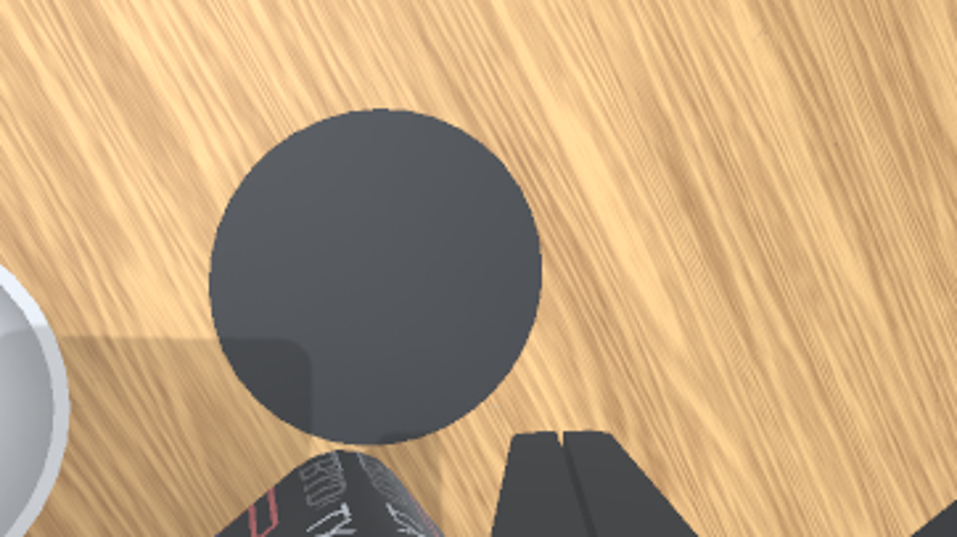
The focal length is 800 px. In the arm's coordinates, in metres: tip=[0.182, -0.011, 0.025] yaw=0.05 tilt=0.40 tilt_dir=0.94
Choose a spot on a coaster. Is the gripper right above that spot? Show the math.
Coaster: at (376, 276)
Where the gripper would land: (403, 311)
Gap right in the picture ≈ -0.008 m
Gap up in the picture ≈ 0.009 m
Picture right, in the arm's axes = (cos(yaw), sin(yaw)) = (cos(0.05), sin(0.05)) = (0.999, 0.050)
Picture up, in the arm's axes = (-sin(yaw), cos(yaw)) = (-0.050, 0.999)
Move = gap right × picture right + gap up × picture up = -0.008 × (0.999, 0.050) + 0.009 × (-0.050, 0.999) = (-0.008, 0.009) m
New position = tip + move = (0.182, -0.011) + (-0.008, 0.009) = (0.174, -0.002) m
Length of the move = √((-0.008)² + 0.009²) = 0.012 m
Lined up (within 0.02 m)? 0.012 < 0.02, so yes
